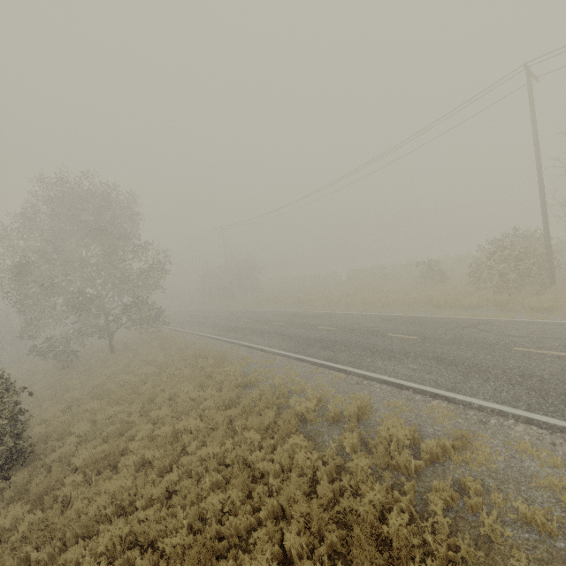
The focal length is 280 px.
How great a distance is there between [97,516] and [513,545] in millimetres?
8369

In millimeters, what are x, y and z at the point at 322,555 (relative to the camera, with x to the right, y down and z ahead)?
(700, 4854, 5035)

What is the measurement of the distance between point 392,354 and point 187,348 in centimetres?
1483

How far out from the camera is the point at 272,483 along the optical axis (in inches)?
265

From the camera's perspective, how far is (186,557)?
4871 millimetres

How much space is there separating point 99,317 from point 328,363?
22.7 metres

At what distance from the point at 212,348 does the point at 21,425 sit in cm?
1090

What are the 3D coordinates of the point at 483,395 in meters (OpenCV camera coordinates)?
(5.57, 3.14, 7.88)

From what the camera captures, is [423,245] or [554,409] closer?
[554,409]

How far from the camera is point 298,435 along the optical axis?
8.13m

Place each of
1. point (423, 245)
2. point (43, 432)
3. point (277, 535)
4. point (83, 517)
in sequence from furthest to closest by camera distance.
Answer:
point (423, 245) → point (43, 432) → point (83, 517) → point (277, 535)

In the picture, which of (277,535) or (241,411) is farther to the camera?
(241,411)

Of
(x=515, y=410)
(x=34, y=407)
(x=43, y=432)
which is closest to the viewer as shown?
(x=515, y=410)

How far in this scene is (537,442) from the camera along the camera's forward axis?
20.3ft

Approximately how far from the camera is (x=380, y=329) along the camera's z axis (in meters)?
15.0

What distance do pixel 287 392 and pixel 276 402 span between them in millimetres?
570

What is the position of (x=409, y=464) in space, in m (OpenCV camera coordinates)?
(2.77, 4.00, 6.23)

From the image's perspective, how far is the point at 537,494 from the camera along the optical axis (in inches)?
200

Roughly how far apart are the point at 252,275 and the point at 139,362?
28507mm

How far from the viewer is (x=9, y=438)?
8773mm

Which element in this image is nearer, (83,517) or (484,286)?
(83,517)

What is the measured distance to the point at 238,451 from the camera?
292 inches

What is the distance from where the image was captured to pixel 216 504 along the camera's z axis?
20.1ft
